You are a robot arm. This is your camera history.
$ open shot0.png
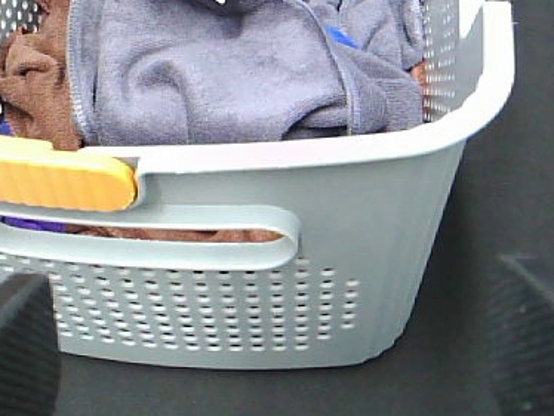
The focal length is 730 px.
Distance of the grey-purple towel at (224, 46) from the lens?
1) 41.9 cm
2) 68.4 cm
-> 1)
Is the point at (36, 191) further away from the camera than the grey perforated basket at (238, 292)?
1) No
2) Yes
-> 1)
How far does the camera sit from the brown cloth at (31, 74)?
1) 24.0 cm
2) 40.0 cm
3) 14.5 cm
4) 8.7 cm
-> 2)
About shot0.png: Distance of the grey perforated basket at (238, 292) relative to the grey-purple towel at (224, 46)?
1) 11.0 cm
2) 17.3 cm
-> 2)
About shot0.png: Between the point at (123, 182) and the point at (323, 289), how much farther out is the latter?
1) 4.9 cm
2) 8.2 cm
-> 2)
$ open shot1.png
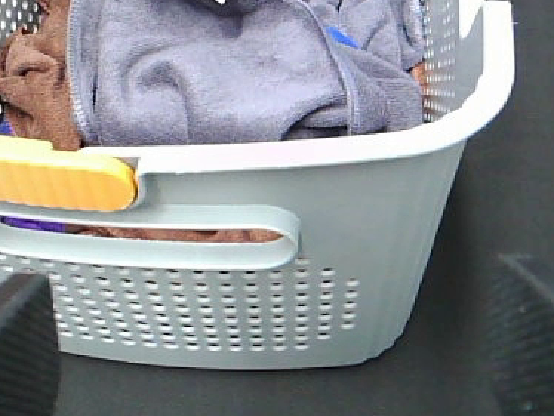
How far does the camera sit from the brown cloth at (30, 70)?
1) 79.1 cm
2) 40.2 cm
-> 2)
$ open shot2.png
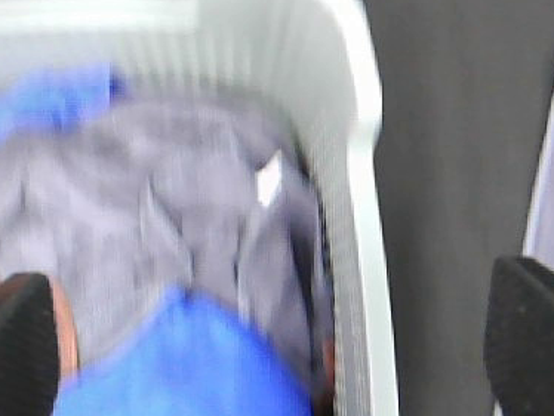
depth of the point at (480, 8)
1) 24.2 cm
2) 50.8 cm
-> 2)
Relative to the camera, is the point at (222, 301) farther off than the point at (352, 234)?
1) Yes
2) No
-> 1)
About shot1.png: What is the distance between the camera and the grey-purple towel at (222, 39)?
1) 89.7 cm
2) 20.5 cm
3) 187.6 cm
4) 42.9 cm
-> 4)
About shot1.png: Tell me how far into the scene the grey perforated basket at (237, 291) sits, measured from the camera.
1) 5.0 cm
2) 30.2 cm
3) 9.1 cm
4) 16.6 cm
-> 2)
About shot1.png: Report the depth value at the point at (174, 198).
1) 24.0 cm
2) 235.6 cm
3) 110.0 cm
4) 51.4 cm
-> 1)
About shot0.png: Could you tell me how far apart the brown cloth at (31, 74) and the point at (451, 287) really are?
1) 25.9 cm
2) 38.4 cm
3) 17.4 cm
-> 1)
